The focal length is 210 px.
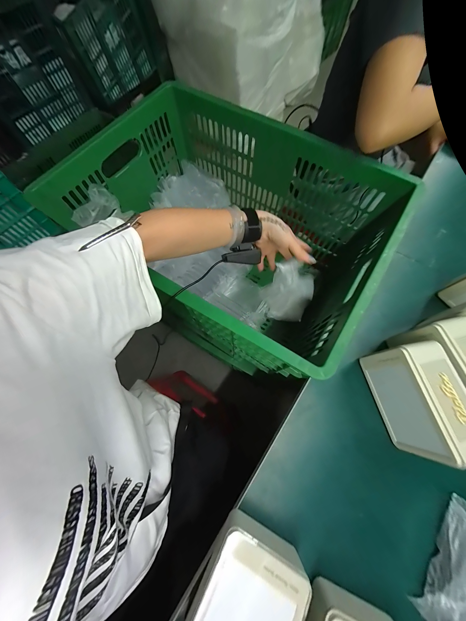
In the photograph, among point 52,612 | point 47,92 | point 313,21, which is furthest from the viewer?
point 313,21

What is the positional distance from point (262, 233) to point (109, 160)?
44.2 cm

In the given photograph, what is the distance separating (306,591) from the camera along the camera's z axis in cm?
22.9

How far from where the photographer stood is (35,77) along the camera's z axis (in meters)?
0.946

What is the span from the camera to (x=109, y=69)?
1.043 metres

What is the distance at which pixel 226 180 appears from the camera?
2.193 feet

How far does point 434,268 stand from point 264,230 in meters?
0.391

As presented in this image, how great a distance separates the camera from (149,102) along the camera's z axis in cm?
49.2

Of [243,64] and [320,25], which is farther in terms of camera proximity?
[320,25]

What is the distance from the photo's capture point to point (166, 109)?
1.733 ft

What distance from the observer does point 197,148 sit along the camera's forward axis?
644 mm

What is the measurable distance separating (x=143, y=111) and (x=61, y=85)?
1004 millimetres

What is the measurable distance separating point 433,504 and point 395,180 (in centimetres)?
56.3

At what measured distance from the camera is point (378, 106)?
13.68 inches

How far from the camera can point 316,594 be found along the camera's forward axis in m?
0.248

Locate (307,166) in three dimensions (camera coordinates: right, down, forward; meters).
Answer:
(0.178, -0.346, 0.502)

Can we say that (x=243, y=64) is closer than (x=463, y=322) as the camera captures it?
No

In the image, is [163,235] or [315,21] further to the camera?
[315,21]

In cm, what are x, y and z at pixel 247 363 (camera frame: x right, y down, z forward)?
(4.7, 17.7, 69.2)

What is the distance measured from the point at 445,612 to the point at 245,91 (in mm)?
1827

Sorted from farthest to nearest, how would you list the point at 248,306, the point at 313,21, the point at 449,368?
the point at 313,21 → the point at 248,306 → the point at 449,368

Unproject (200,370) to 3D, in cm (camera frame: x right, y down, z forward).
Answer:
(-16.1, 30.0, 104.8)

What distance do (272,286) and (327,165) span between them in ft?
1.022
